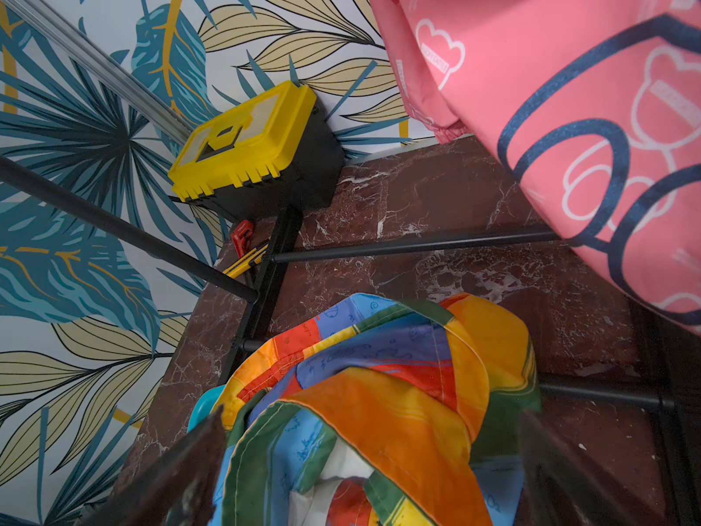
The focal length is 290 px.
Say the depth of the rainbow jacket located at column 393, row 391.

17 cm.

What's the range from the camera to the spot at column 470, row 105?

15 cm.

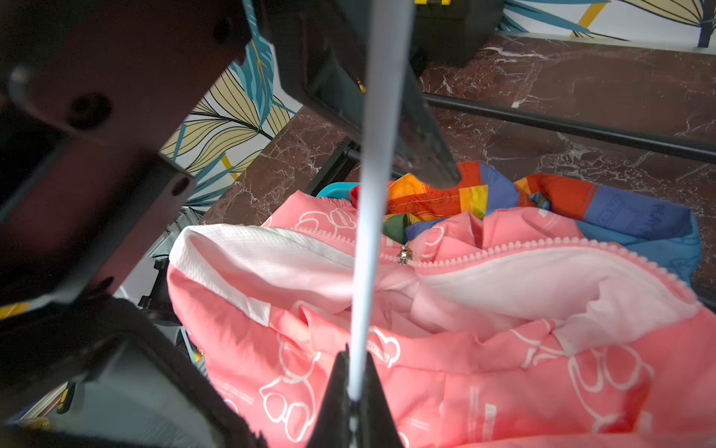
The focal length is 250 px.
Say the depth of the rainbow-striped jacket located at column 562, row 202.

22 cm.

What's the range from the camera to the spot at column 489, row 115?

41 cm.

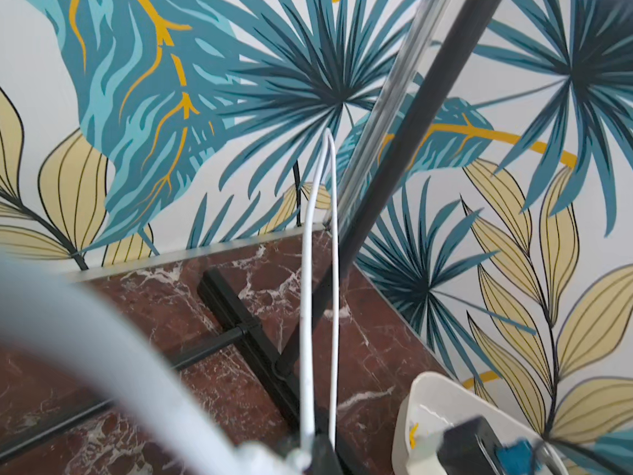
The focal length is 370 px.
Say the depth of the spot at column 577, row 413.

59 cm.

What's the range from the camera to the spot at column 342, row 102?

70 cm.

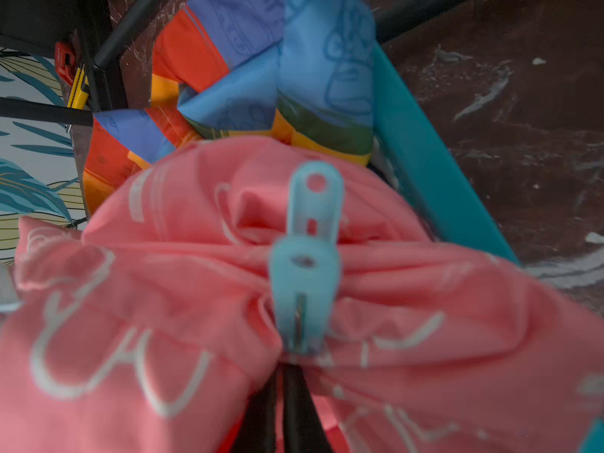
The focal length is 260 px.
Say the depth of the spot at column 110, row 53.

34 cm.

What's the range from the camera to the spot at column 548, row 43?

16 cm.

